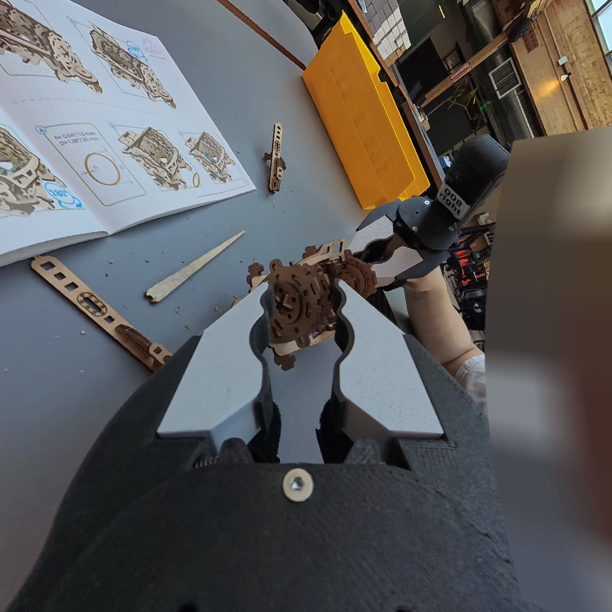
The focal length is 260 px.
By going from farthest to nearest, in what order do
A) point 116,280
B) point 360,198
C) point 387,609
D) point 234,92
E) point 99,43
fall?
point 360,198
point 234,92
point 99,43
point 116,280
point 387,609

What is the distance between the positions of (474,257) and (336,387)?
5598mm

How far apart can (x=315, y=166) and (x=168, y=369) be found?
389 mm

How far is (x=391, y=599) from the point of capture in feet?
0.124

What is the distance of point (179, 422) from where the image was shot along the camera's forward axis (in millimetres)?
66

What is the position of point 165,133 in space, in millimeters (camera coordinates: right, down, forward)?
(-105, -129, 191)

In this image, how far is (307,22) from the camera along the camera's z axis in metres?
3.337

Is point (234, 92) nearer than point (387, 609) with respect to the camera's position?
No

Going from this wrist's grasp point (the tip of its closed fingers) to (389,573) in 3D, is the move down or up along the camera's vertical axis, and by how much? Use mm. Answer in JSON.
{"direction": "down", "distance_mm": 56}

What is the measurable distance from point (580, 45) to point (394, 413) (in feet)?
27.041

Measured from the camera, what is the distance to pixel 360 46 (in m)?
0.481

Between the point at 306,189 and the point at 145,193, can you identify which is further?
the point at 306,189

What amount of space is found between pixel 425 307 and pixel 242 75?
40.0 cm

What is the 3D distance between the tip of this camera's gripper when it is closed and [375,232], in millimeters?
158

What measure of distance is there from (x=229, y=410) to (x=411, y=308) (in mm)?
417

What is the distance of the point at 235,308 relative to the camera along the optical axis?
10.9 centimetres

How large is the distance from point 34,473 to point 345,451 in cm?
18.2

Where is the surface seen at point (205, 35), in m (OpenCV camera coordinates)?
(-0.108, -0.291, 0.276)

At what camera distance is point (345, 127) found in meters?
0.454

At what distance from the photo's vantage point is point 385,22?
2258 millimetres

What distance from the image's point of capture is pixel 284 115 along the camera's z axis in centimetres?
36.4

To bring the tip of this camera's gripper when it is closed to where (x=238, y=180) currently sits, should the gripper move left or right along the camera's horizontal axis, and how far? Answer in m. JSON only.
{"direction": "left", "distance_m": 0.063}

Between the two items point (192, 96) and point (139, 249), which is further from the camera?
point (192, 96)

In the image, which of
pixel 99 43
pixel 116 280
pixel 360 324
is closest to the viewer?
pixel 360 324

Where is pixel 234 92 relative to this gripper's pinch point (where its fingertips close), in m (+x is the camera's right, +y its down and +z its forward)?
(-0.079, -0.221, 0.131)

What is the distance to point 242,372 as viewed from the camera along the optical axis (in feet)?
0.260

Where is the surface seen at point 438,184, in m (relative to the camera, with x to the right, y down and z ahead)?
(0.738, -0.681, 1.434)
